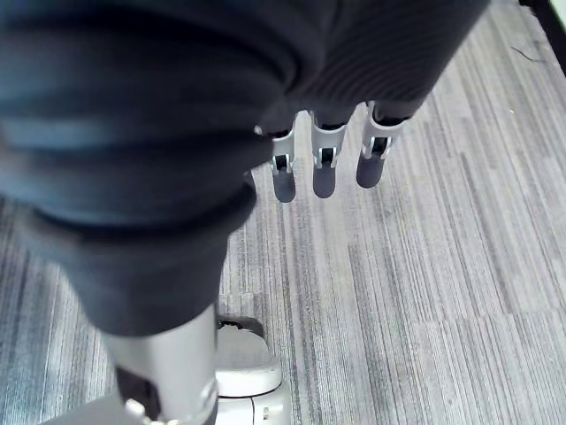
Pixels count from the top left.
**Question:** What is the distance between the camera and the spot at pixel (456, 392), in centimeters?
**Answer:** 45.3 cm

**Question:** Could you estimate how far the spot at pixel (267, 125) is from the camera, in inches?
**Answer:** 4.8 in

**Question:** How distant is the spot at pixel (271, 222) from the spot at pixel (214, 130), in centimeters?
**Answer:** 48.5 cm

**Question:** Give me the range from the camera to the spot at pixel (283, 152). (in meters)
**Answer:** 0.157 m

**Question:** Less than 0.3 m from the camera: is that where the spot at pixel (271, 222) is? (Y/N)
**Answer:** N

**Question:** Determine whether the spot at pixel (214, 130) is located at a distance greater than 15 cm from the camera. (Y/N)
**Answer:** N

